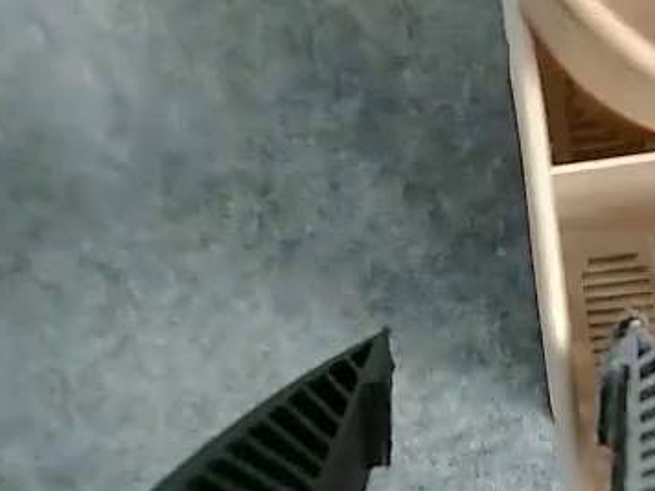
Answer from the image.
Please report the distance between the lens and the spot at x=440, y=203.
I'd say 0.253 meters.

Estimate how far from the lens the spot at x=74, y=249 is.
Estimated at 0.280 meters.

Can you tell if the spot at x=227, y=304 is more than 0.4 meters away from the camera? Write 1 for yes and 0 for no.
0

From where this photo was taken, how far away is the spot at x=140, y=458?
0.273 meters, roughly.

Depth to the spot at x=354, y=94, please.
Depth: 0.261 meters.

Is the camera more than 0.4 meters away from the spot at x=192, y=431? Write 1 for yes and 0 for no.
0

